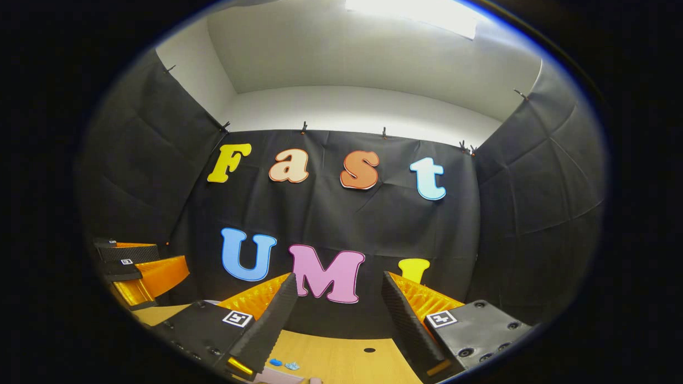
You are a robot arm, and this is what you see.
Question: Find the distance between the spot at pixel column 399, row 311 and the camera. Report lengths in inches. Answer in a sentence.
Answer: In this image, the depth of the spot at pixel column 399, row 311 is roughly 3.4 inches.

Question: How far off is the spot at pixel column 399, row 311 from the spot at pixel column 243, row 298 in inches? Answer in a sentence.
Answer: The spot at pixel column 243, row 298 and the spot at pixel column 399, row 311 are 4.0 inches apart.

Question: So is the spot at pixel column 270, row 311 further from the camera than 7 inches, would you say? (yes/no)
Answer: no

